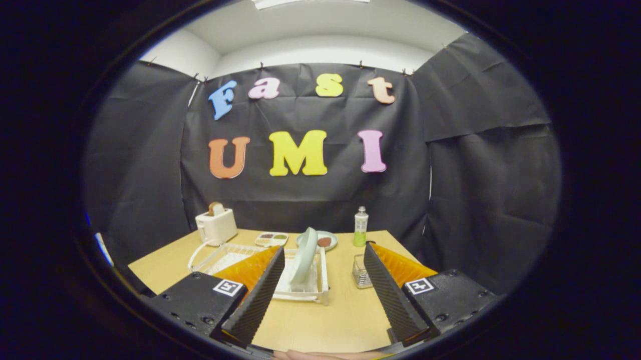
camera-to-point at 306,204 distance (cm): 96.5
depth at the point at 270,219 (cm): 94.8
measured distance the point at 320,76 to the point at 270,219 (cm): 122.6
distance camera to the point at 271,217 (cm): 94.9
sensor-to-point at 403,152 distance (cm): 98.3
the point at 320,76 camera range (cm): 95.3
